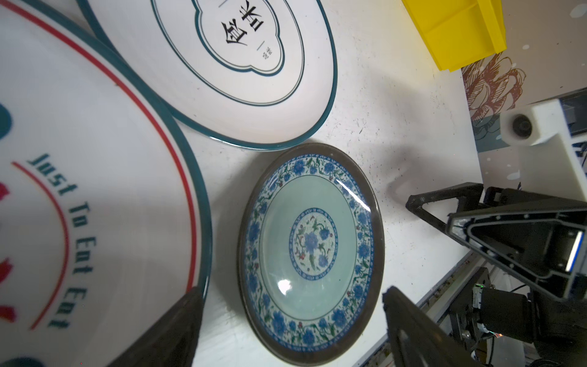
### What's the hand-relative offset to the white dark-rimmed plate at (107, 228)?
Move 9 centimetres to the left, 2 centimetres up and 2 centimetres forward.

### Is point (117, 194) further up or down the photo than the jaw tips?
Point (117, 194) is further up in the photo.

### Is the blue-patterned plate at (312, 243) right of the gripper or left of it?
Going by the photo, right.

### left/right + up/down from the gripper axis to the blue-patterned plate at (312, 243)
In gripper coordinates, pointing the fingers straight at the blue-patterned plate at (312, 243) calls for a shift of 2 centimetres to the right and 3 centimetres down.

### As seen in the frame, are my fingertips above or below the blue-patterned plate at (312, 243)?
The fingertips appear below the blue-patterned plate at (312, 243) in the frame.

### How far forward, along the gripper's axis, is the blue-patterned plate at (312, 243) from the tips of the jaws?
7 centimetres along the approach axis.

